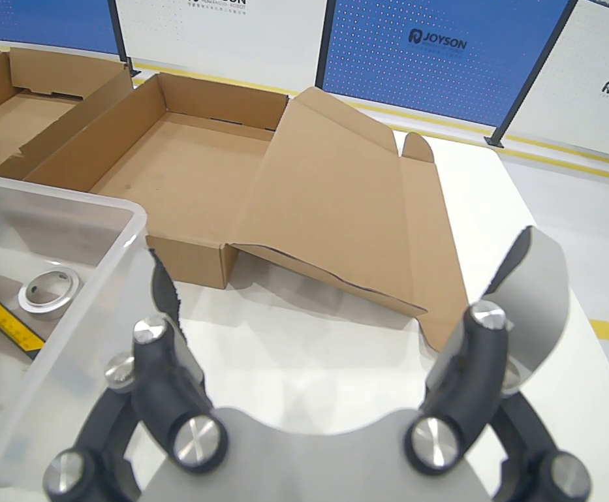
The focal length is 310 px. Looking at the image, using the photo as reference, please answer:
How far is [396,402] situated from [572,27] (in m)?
2.664

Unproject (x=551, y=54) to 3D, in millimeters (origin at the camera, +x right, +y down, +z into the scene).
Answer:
(1653, -1313, 1842)

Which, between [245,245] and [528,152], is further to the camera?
[528,152]

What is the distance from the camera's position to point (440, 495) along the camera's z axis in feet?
0.174

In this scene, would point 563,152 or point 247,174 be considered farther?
point 563,152

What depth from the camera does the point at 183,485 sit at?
5.7 centimetres

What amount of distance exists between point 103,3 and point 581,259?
3427 mm

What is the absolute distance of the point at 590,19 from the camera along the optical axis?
164.4 centimetres

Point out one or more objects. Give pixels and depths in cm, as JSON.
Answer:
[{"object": "open cardboard box", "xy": [200, 160], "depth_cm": 44.8}]

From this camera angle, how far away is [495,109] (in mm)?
2197

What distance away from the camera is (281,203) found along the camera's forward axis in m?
0.324

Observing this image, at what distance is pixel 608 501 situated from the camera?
230 millimetres

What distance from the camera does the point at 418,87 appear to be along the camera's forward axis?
2186 millimetres

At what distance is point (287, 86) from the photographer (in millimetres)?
2345

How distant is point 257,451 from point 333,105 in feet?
1.692

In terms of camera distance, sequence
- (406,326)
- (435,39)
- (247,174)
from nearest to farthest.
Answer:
(406,326) < (247,174) < (435,39)

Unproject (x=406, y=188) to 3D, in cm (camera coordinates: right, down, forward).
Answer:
(15.3, -9.3, 45.5)

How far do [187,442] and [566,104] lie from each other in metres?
3.009
